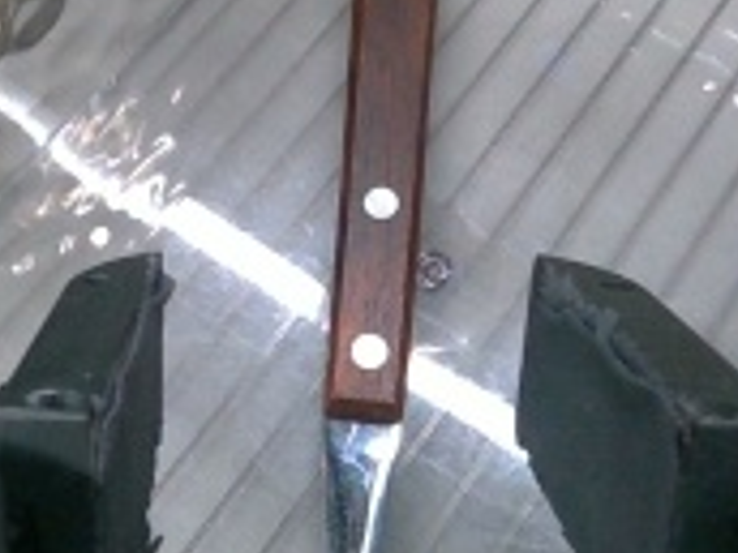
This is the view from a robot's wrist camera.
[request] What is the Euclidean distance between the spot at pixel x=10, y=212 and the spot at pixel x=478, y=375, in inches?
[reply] about 3.6 inches
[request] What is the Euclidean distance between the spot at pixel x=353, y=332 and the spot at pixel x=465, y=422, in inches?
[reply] about 1.0 inches
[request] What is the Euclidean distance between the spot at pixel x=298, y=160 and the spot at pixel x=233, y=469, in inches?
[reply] about 2.3 inches
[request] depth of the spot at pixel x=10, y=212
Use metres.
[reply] about 0.170 metres
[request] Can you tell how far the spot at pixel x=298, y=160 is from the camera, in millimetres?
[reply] about 178 millimetres
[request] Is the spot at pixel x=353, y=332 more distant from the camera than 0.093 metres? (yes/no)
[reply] yes
